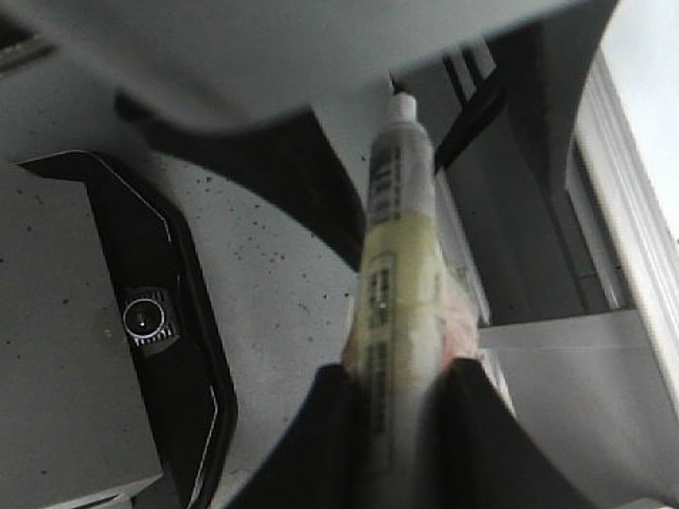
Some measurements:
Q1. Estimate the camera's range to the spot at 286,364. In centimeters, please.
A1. 107 centimeters

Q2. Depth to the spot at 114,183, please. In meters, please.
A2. 0.96 meters

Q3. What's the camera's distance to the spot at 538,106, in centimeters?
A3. 13 centimeters

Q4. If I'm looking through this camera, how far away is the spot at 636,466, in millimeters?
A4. 413 millimeters

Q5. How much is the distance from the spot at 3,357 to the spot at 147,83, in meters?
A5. 0.66 meters

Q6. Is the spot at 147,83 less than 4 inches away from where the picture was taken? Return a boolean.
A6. true

